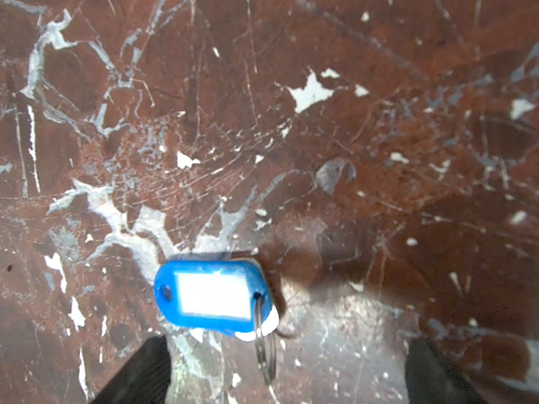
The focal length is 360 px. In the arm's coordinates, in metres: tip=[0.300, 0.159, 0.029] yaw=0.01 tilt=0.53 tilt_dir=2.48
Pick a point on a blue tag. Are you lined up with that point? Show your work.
Blue tag: at (206, 292)
Spot straight below the gripper: (306, 311)
Gap right in the picture ≈ -0.035 m
Gap up in the picture ≈ 0.000 m
Picture right, in the arm's axes = (cos(yaw), sin(yaw)) = (cos(0.01), sin(0.01)) = (1.000, 0.010)
Picture up, in the arm's axes = (-sin(yaw), cos(yaw)) = (-0.010, 1.000)
Move = gap right × picture right + gap up × picture up = -0.035 × (1.000, 0.010) + 0.000 × (-0.010, 1.000) = (-0.035, 0.000) m
New position = tip + move = (0.300, 0.159) + (-0.035, 0.000) = (0.265, 0.159) m
Length of the move = √((-0.035)² + 0.000²) = 0.035 m
Lined up (within 0.02 m)? 0.035 ≥ 0.02, so no
